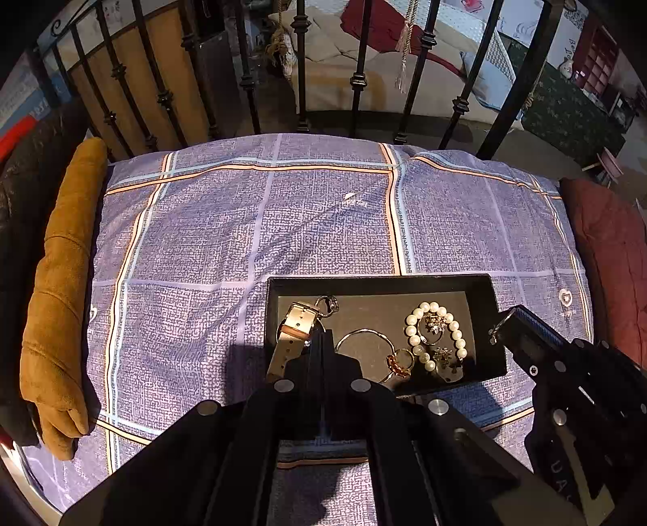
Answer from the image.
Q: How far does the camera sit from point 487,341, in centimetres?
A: 19.0cm
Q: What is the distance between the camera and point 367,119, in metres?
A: 0.968m
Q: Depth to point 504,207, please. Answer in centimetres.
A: 27.4cm
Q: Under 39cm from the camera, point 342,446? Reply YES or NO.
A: YES
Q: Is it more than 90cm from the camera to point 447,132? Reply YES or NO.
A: NO
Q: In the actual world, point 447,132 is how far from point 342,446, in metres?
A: 0.619m
